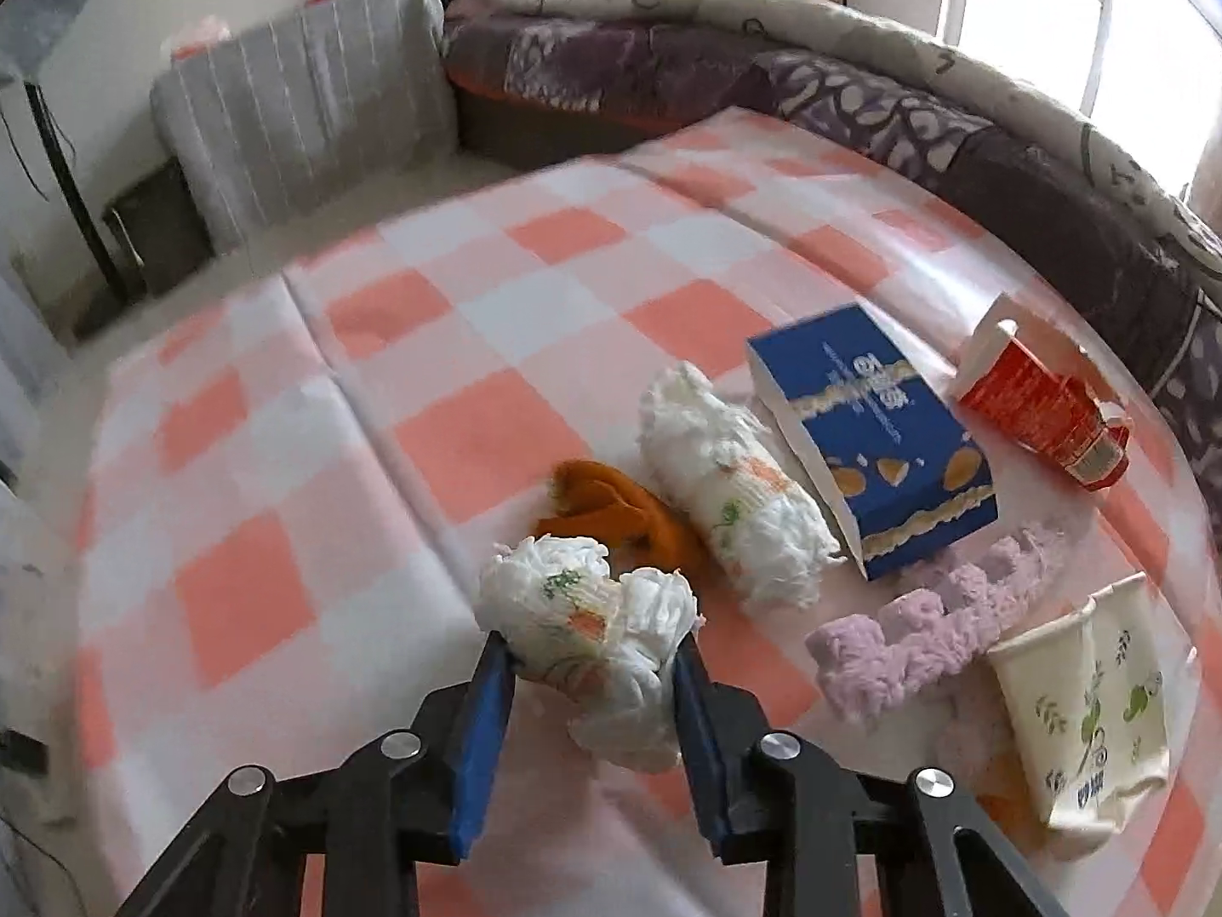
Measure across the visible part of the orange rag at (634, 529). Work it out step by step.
True size ~ 5.3 cm
Edges: (550, 491), (707, 562)
Size in the image = sqrt((707 - 550)**2 + (562 - 491)**2) = 172 px
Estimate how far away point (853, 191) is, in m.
0.313
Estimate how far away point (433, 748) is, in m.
0.078
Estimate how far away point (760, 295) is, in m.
0.232
